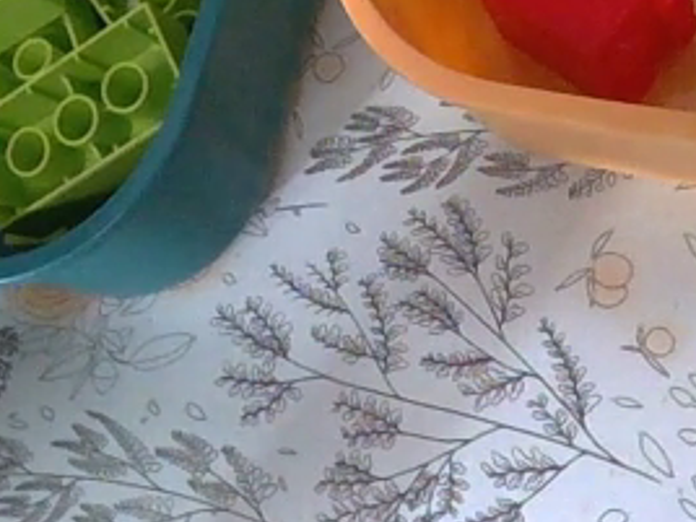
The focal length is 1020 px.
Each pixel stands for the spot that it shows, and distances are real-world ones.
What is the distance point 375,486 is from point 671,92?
0.394 ft

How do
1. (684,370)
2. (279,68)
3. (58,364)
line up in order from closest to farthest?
(684,370), (279,68), (58,364)

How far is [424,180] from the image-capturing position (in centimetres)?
26.6

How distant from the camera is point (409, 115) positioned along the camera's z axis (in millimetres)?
272

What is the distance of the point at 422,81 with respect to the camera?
0.199 m

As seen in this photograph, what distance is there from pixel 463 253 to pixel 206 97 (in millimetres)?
76

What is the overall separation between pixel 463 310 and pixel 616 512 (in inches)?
2.37

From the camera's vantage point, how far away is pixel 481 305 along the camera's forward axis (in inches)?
9.89

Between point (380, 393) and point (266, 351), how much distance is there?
0.113 ft

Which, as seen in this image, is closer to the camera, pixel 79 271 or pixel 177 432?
pixel 79 271

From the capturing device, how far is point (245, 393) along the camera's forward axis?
0.269 metres

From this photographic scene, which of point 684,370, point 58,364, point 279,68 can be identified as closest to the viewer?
point 684,370

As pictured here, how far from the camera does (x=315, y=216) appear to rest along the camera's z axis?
0.901ft

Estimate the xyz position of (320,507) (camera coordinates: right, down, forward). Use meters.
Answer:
(-0.007, 0.061, 0.253)

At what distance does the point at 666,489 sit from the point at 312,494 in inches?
3.36

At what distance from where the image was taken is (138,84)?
0.865 feet

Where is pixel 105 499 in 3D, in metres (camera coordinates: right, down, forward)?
(-0.065, 0.064, 0.276)

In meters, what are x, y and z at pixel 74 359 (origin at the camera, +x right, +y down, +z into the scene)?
(-0.078, 0.028, 0.292)

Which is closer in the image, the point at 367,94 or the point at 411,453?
the point at 411,453

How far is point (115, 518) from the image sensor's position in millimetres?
274

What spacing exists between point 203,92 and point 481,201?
0.079 metres

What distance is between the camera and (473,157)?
0.262 meters

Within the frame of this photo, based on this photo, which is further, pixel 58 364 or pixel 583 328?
pixel 58 364
